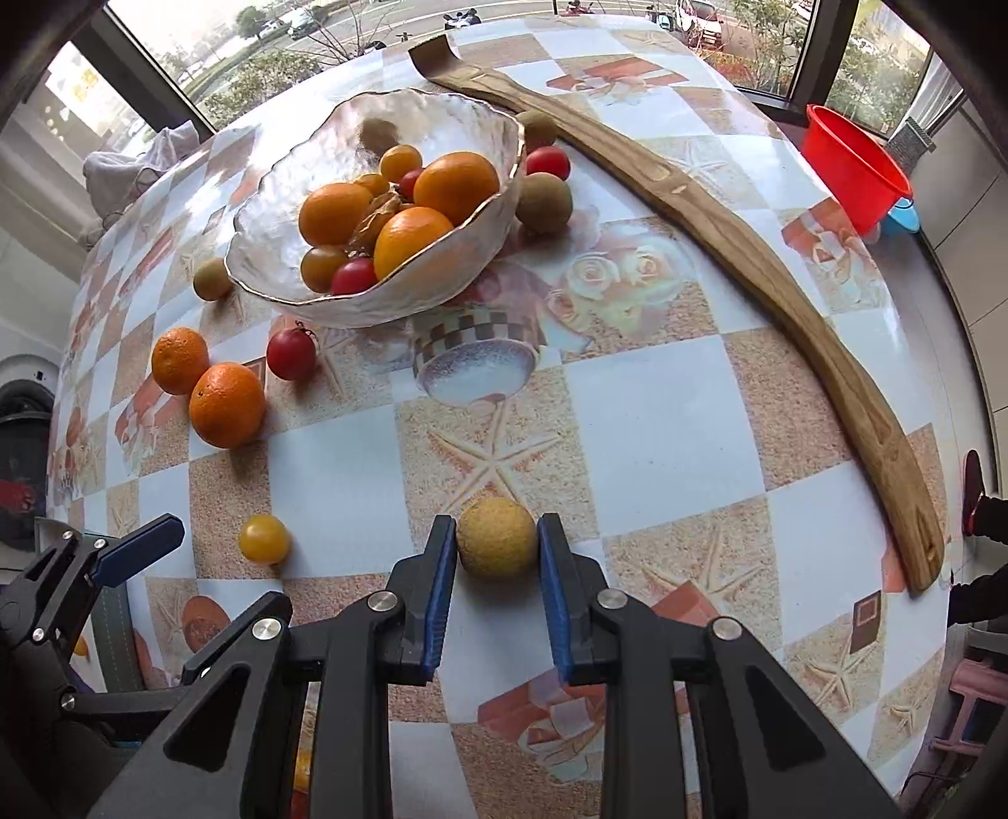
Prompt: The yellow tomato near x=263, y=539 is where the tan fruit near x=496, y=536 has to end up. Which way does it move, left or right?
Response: Left

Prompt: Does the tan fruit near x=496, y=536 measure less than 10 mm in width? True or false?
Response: False

